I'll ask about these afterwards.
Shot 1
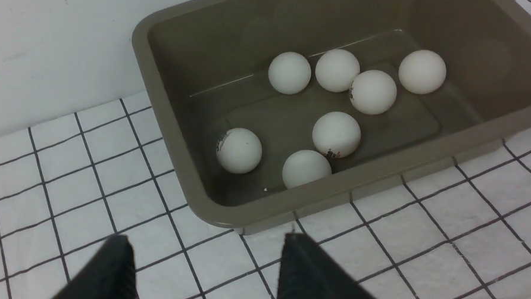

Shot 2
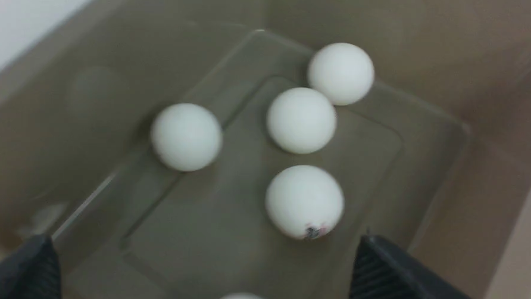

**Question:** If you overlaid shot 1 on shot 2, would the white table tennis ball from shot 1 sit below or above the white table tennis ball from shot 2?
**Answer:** Above

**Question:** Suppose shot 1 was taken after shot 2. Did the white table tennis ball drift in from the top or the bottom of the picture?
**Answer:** The bottom

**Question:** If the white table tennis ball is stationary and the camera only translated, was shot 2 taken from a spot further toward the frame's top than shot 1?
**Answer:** Yes

